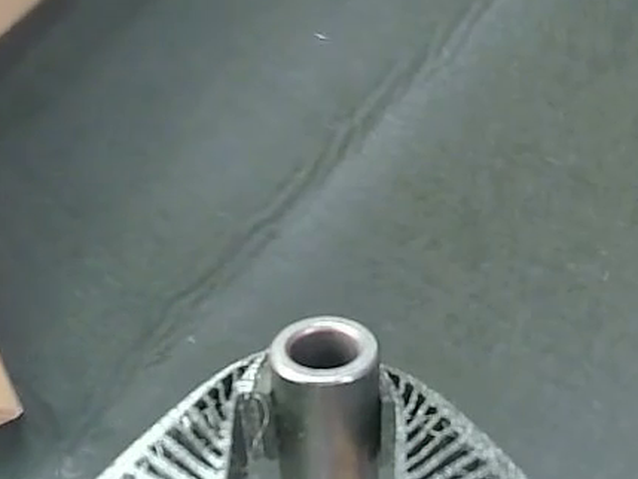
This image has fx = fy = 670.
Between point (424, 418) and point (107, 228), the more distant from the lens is point (107, 228).
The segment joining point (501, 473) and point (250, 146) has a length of 0.282 metres.
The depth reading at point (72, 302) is 0.338 metres.
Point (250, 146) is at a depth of 0.357 metres.
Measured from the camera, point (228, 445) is 0.103 metres away.
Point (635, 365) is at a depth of 0.314 metres.
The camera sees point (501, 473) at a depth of 0.095 metres.
